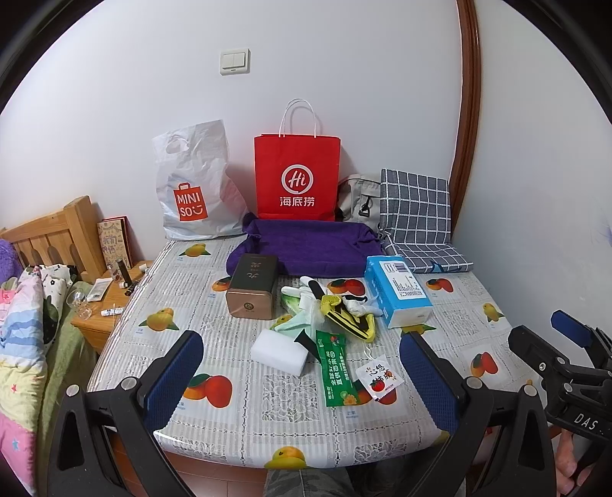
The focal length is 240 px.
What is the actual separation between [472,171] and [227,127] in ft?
2.809

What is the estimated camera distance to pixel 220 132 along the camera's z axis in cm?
46.1

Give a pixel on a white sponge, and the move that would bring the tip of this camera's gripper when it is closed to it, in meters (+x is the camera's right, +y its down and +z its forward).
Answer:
(279,350), offset (-0.032, 0.088, 0.195)

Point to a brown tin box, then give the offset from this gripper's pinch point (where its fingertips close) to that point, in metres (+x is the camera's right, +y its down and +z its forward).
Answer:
(253, 287), offset (-0.083, 0.002, 0.263)

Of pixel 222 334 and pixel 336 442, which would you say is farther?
pixel 222 334

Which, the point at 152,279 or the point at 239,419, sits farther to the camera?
the point at 152,279

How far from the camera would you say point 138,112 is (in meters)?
0.515

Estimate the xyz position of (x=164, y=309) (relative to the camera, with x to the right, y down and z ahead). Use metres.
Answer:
(-0.278, 0.087, 0.413)

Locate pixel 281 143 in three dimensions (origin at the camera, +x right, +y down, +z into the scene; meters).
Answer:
(-0.053, -0.314, 0.547)

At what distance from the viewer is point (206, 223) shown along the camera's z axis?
0.574 metres

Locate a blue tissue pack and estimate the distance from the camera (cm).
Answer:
(398,289), 41.2 cm

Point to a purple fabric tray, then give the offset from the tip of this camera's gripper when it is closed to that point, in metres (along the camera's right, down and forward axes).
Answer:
[310, 249], offset (0.022, -0.078, 0.474)

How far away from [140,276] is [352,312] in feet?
2.573

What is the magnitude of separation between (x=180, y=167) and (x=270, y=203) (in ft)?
0.893

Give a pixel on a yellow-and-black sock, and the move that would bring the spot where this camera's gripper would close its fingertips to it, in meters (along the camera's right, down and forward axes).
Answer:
(350, 319), offset (0.079, 0.052, 0.237)

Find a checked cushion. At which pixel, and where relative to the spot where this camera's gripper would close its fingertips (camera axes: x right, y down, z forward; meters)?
(417, 214), offset (0.339, -0.185, 0.491)

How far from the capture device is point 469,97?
50.8cm

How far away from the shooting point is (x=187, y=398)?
27.5 cm

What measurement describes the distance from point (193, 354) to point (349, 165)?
2.439 ft

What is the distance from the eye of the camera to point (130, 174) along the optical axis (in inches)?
24.93

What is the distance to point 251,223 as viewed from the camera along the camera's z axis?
0.638 meters

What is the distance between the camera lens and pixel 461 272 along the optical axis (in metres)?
0.561

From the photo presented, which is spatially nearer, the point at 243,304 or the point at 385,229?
the point at 243,304
